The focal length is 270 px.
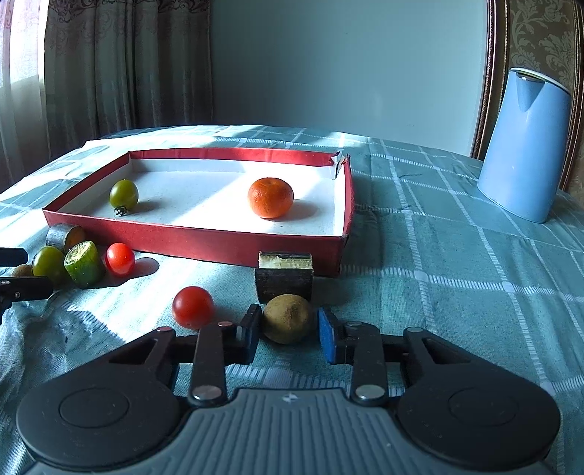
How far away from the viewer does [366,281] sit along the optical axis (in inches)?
7.88

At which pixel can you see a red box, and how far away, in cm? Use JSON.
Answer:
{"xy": [217, 241], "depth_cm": 19.5}

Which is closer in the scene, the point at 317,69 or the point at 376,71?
the point at 376,71

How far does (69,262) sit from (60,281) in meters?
0.035

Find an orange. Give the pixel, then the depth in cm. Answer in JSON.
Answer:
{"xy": [271, 197], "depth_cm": 25.0}

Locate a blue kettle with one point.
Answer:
(524,145)

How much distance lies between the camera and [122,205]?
0.258 meters

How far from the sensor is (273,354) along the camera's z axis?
0.135 meters

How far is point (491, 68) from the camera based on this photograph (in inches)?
23.56

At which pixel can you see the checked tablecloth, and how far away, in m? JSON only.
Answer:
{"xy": [458, 257], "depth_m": 0.226}

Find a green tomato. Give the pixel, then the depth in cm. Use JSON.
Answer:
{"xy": [123, 194], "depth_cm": 25.7}

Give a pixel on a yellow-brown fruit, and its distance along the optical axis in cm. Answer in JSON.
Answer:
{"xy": [288, 318], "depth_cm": 12.9}

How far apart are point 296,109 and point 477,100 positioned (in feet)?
2.432

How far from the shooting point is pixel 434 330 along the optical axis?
0.158m

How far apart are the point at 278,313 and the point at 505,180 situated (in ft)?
1.350

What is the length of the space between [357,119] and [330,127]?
4.76 inches

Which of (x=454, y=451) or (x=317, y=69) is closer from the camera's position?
(x=454, y=451)

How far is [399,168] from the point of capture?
41.5cm

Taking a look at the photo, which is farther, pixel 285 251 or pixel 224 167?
pixel 224 167

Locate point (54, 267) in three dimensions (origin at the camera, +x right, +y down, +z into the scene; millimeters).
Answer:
(-197, 23, 166)

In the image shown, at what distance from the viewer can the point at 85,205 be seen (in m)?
0.281

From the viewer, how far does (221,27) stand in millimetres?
1038

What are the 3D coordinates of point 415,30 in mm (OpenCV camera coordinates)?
(453, -762, 733)
